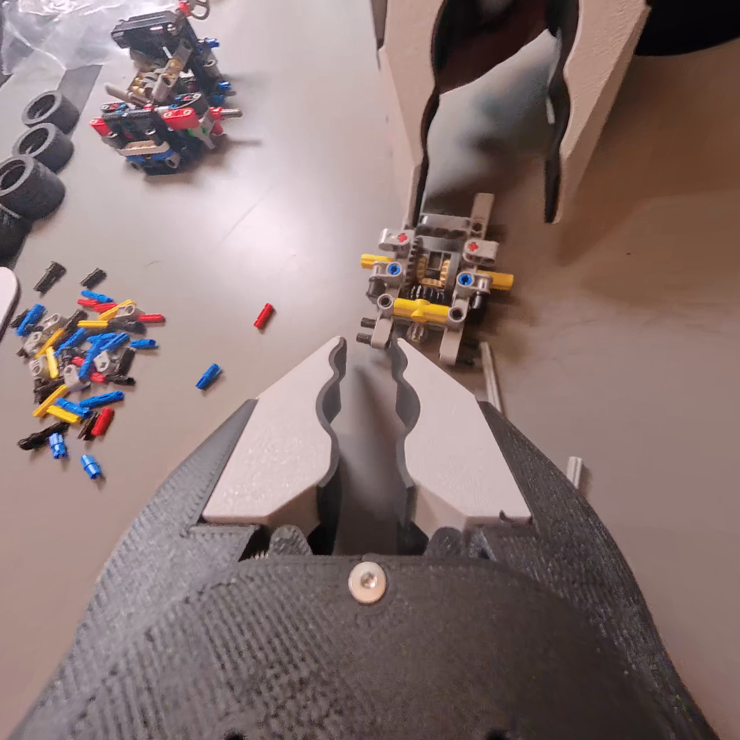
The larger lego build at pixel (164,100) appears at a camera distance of 0.218 m.
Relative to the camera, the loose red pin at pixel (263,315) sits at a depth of 0.174 m.
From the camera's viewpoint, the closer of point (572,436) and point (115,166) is point (572,436).
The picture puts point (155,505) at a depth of 0.065 m.
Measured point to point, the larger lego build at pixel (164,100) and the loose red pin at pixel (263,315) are 0.186 m apart.
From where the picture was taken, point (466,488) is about 0.069 m away.
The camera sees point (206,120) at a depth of 0.219 m.
